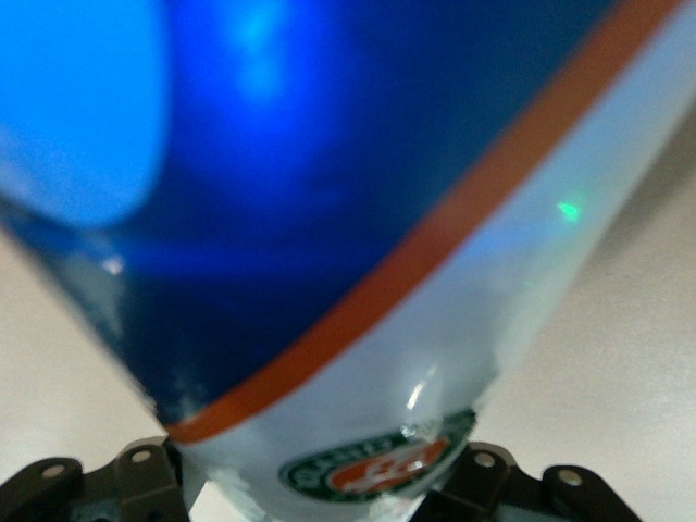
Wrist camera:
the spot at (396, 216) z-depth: 104 mm
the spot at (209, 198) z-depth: 105 mm
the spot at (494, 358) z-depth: 167 mm
